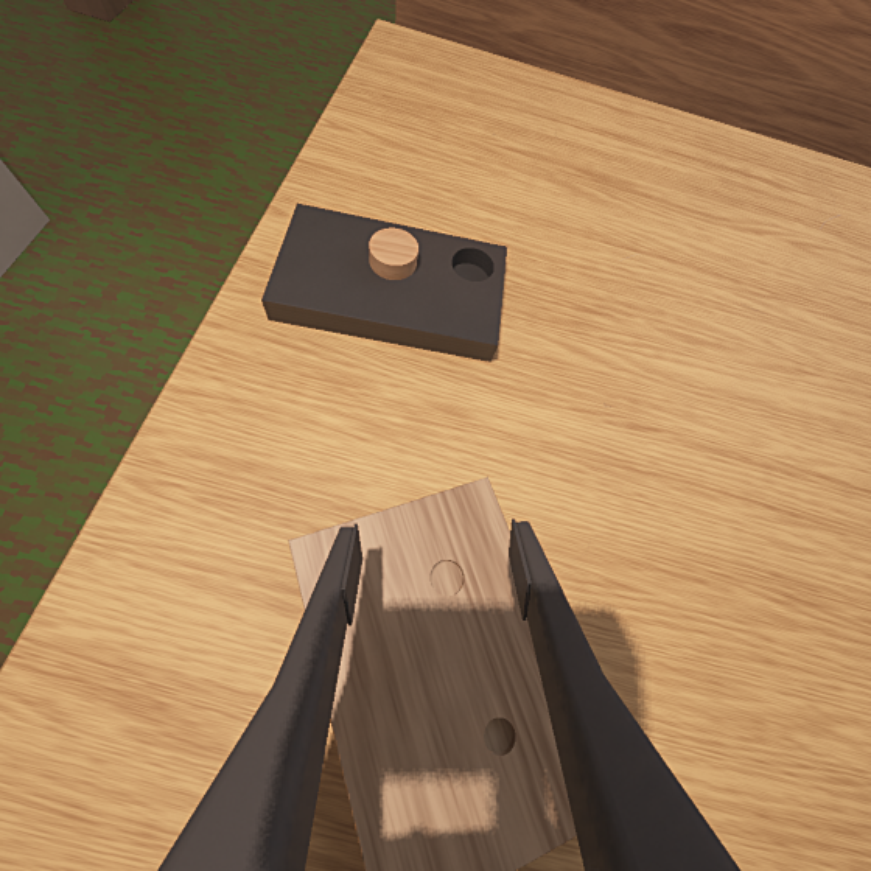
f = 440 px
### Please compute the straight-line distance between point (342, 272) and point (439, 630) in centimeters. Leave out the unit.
17

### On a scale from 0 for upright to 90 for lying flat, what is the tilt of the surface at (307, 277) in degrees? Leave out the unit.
90

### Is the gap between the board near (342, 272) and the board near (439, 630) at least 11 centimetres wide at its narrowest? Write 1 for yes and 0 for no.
0

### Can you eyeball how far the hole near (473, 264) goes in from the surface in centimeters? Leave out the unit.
1

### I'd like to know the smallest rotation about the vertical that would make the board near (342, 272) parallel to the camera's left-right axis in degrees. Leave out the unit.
8

